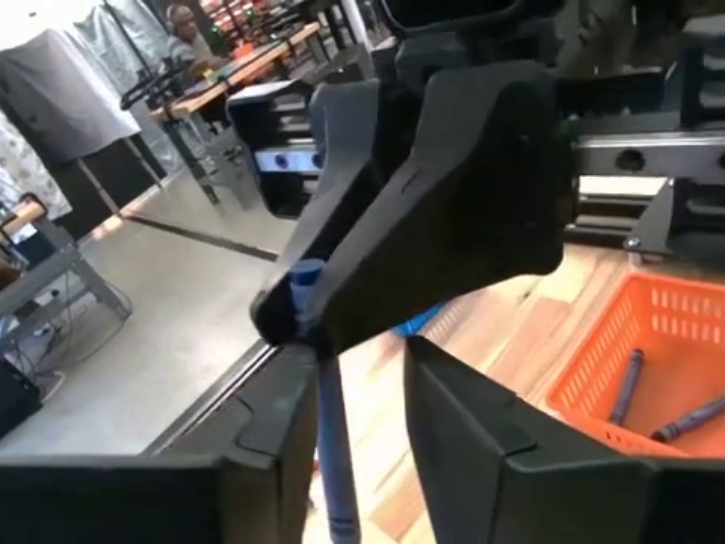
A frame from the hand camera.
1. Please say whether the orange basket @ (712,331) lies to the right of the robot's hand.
Yes
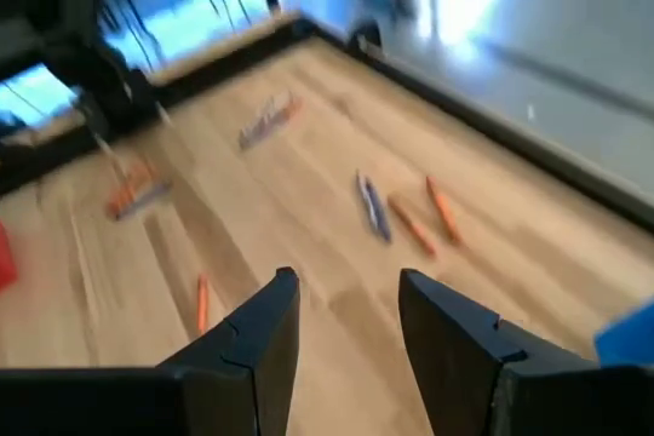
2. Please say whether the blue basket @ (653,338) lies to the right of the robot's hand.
Yes
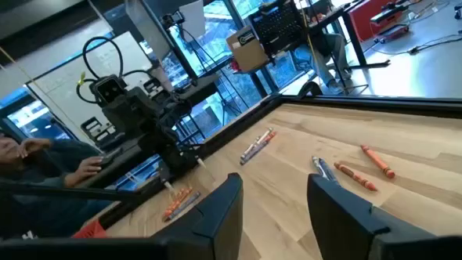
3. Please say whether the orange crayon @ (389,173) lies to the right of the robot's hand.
Yes
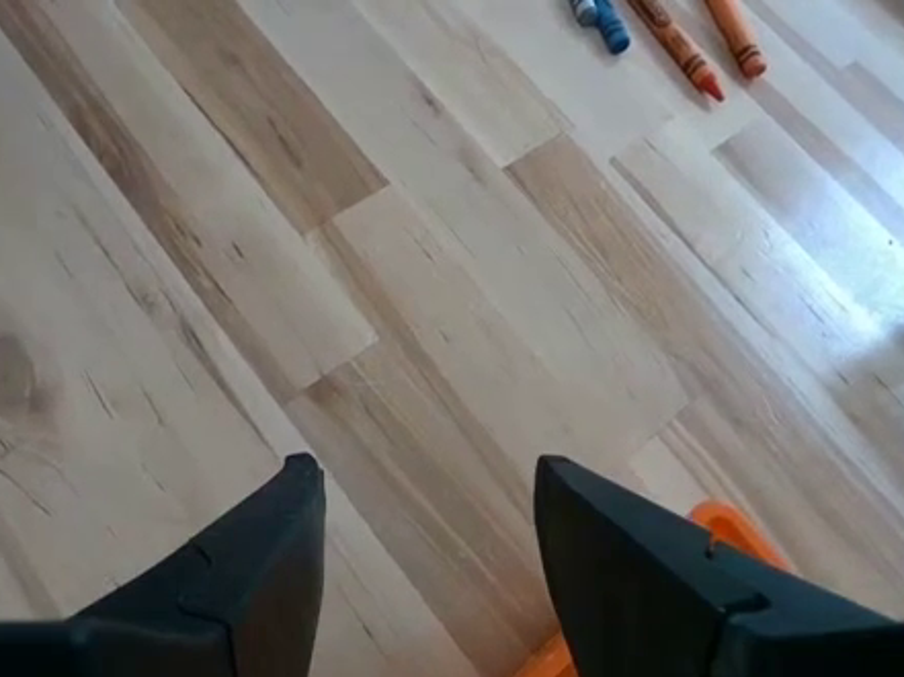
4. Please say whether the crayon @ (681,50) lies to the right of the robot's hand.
Yes
